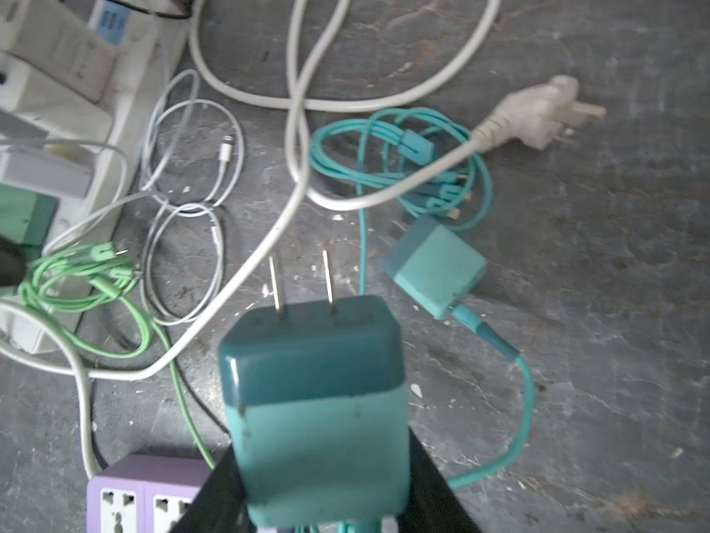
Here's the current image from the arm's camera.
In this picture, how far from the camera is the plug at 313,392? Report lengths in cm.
6.3
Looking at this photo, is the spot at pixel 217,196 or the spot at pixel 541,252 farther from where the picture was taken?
spot at pixel 217,196
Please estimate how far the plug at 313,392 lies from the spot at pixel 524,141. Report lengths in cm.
19.2
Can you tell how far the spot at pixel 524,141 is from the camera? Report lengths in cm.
18.8
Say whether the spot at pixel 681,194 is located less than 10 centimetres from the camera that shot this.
no
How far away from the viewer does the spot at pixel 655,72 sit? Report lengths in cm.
18.8
